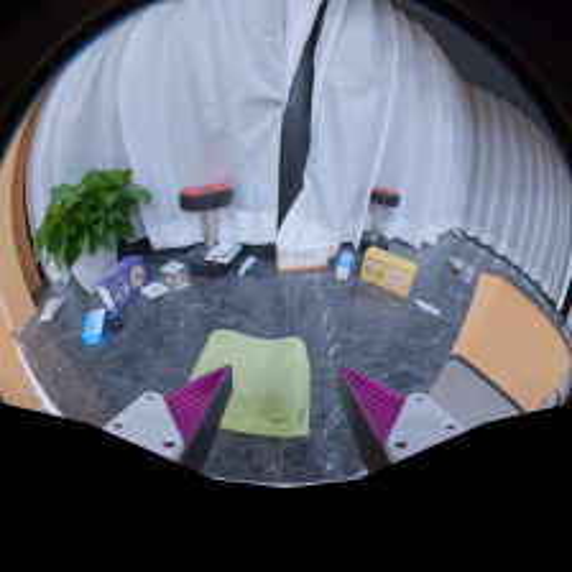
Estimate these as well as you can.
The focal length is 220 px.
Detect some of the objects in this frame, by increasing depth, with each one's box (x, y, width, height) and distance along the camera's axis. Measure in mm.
1. green towel: [192, 329, 120, 108]; 371 mm
2. purple box: [97, 255, 49, 59]; 512 mm
3. black red stool: [179, 184, 53, 94]; 535 mm
4. white card: [140, 281, 29, 18]; 587 mm
5. yellow cardboard box: [360, 248, 59, 51]; 643 mm
6. white card: [161, 260, 23, 13]; 702 mm
7. blue box: [335, 253, 20, 28]; 709 mm
8. white orange box: [276, 243, 53, 30]; 716 mm
9. black red stool: [358, 186, 43, 67]; 743 mm

